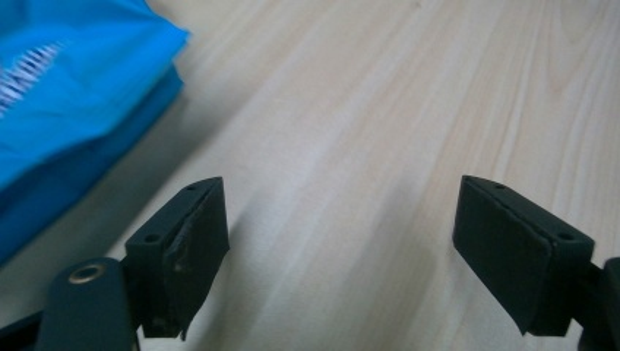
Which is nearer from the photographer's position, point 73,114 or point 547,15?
point 73,114

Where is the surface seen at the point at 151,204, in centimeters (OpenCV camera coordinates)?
(-5.8, 1.0, 11.6)

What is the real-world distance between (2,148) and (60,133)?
0.49 inches

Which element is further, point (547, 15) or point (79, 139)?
point (547, 15)

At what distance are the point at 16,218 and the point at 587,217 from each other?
0.650ft

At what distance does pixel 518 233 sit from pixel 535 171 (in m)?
0.08

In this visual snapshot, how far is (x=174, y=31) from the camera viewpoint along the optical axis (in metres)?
0.10

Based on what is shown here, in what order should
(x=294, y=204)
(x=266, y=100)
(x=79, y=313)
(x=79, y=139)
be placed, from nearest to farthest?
(x=79, y=313), (x=79, y=139), (x=294, y=204), (x=266, y=100)

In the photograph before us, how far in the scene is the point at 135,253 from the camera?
6.1cm

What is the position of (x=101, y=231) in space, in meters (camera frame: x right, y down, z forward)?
(-0.073, 0.020, 0.110)

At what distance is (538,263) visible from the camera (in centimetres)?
6.5

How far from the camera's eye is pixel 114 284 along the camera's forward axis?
57 millimetres

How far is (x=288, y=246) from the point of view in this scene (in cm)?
11.1

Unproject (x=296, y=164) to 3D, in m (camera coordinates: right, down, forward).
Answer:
(-0.006, -0.004, 0.126)

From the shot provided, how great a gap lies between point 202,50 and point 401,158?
0.11m

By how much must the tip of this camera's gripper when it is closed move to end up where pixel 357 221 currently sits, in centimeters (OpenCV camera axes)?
(0.8, 0.9, 0.3)

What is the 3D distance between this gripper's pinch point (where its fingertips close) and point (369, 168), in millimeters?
22

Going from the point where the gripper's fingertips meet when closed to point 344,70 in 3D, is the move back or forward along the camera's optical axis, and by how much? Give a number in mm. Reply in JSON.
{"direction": "forward", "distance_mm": 36}

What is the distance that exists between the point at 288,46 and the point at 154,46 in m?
0.07

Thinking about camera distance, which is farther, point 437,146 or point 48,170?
point 437,146

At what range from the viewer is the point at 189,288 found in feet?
0.23

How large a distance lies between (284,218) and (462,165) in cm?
7.5

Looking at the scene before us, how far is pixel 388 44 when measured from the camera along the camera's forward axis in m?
0.16

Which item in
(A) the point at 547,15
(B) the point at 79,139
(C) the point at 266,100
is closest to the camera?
(B) the point at 79,139

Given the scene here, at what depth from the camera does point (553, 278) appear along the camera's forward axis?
0.06 m

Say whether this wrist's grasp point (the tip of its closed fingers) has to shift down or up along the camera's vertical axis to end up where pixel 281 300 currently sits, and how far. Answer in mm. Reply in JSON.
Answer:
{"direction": "down", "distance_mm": 33}

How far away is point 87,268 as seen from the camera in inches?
2.45
